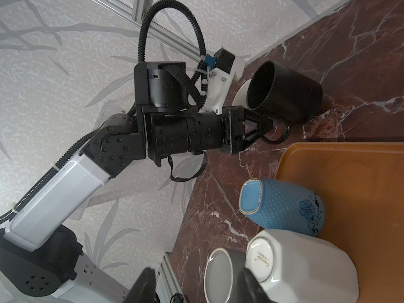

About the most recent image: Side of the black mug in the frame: right.
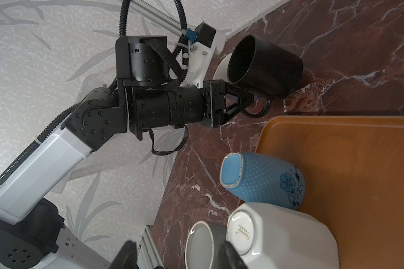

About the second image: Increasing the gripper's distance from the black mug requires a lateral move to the left.
